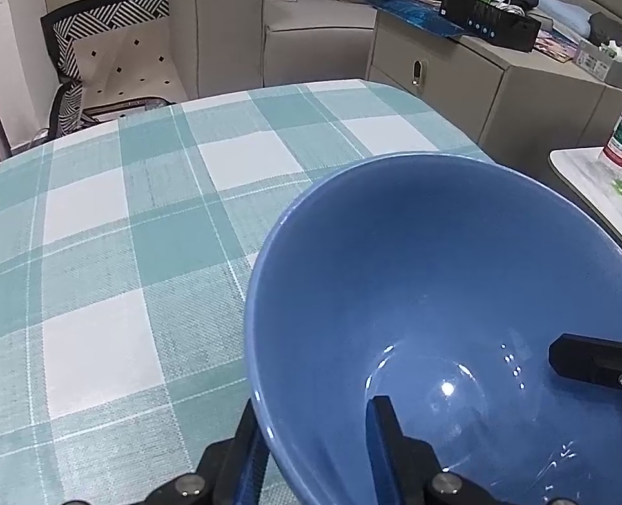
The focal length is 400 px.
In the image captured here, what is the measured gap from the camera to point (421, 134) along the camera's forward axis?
0.401m

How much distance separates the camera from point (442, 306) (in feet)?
0.610

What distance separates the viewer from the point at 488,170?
164 mm

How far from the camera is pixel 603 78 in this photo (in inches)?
25.36

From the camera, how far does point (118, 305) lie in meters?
0.231

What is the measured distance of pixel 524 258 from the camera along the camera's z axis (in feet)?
0.559

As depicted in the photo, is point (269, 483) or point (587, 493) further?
point (269, 483)

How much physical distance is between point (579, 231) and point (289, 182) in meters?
0.227

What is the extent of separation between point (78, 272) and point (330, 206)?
0.665ft

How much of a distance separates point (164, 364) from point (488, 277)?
181mm

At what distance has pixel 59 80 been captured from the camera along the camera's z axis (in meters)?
1.323

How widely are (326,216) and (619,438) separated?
150 millimetres

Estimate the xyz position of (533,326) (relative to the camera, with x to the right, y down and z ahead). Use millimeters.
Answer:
(109, 33, 168)

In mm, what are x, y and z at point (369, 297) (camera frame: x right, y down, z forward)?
(25, 19, 172)

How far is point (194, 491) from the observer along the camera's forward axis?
0.228ft

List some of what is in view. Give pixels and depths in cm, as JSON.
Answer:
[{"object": "large glossy blue ceramic bowl", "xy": [458, 290], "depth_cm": 18.5}]

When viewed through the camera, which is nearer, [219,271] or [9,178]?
[219,271]

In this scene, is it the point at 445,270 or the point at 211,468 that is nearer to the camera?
the point at 211,468
